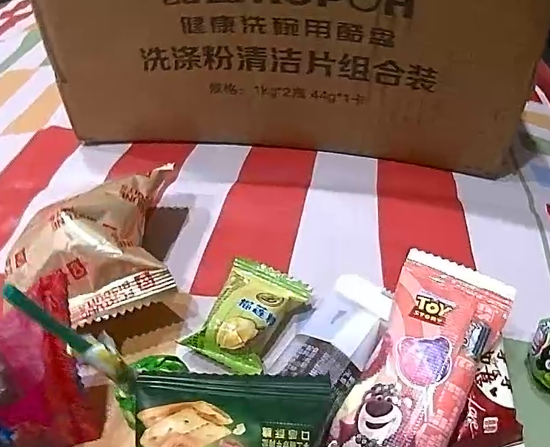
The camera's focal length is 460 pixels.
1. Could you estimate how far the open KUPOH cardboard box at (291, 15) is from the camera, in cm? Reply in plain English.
Roughly 18.0 centimetres from the viewpoint.
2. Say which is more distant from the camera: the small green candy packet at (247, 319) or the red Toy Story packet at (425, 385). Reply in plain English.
The small green candy packet lies farther out.
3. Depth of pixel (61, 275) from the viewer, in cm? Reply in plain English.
I'd say 13.9 centimetres.
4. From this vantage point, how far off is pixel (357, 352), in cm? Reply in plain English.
Pixel (357, 352) sits about 13.6 centimetres away.
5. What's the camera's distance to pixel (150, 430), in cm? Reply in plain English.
10.2 centimetres from the camera.
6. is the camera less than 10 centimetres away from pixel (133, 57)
No
